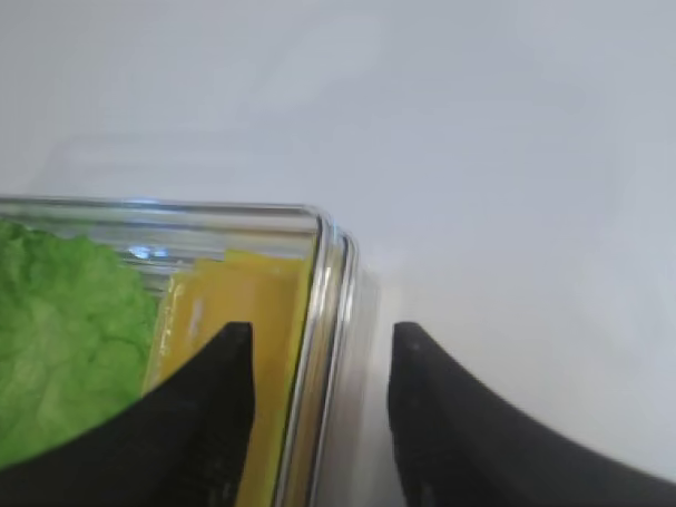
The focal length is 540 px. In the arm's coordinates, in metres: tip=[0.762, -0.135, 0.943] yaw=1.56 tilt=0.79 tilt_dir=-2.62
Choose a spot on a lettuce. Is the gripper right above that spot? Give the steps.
Lettuce: at (58, 317)
Spot straight below the gripper: (437, 381)
Offset right in the image ≈ -0.164 m
Offset up in the image ≈ 0.030 m
Image right, in the arm's axes = (cos(yaw), sin(yaw)) = (cos(1.56), sin(1.56)) = (0.011, 1.000)
Image up, in the arm's axes = (-sin(yaw), cos(yaw)) = (-1.000, 0.011)
Move = offset right × image right + offset up × image up = -0.164 × (0.011, 1.000) + 0.030 × (-1.000, 0.011) = (-0.032, -0.164) m
Target = tip + move = (0.762, -0.135) + (-0.032, -0.164) = (0.730, -0.299) m
Length of the move = √((-0.032)² + (-0.164)²) = 0.167 m
Lined up (within 0.02 m)? 0.167 ≥ 0.02, so no
